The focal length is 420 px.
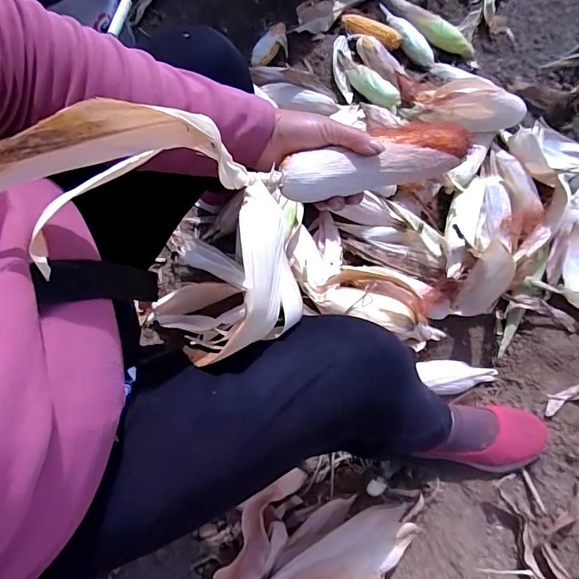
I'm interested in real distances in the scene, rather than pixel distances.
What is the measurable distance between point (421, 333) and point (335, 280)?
18.1cm

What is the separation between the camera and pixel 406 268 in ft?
2.584

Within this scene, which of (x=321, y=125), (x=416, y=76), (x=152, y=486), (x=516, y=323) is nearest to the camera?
(x=152, y=486)

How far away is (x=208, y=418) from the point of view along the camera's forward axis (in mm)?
351

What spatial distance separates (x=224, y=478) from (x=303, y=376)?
0.323 feet

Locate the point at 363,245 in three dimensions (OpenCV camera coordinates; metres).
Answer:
(0.141, -0.087, 0.795)

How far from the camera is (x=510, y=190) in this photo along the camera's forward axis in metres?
0.844

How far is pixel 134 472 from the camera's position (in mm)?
338

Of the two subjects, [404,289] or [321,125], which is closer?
[321,125]

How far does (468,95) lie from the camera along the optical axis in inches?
32.14

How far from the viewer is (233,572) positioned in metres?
0.631

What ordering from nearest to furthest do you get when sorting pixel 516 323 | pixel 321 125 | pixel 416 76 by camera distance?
pixel 321 125 → pixel 516 323 → pixel 416 76

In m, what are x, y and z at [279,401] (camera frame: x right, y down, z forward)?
(-0.008, 0.090, 0.355)

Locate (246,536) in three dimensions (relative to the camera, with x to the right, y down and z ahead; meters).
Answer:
(-0.061, 0.353, 0.644)

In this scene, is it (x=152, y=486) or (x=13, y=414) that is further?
(x=152, y=486)

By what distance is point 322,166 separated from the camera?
381 millimetres

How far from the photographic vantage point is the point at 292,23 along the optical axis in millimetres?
1062

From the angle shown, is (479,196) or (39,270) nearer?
(39,270)

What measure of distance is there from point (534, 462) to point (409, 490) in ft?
0.706

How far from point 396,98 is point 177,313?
641 millimetres

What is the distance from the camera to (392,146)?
1.304ft

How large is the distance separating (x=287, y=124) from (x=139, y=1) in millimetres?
979

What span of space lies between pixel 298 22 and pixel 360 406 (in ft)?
3.472
